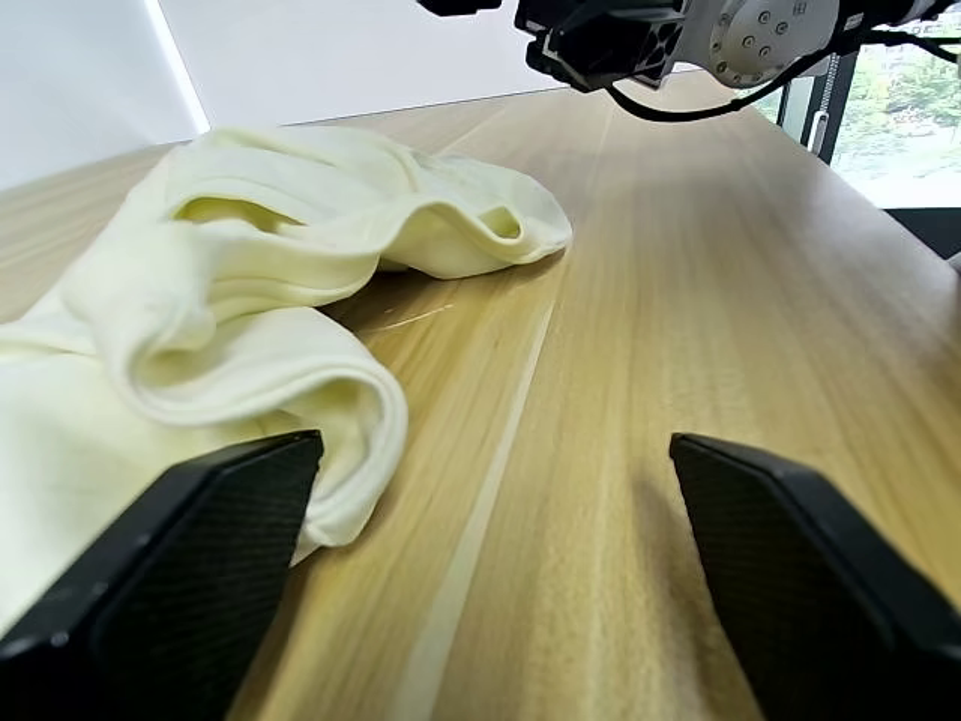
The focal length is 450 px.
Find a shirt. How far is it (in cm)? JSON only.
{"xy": [257, 256], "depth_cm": 11.7}
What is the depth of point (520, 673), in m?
0.080
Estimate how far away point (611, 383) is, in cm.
14.2
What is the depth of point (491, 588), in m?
0.094
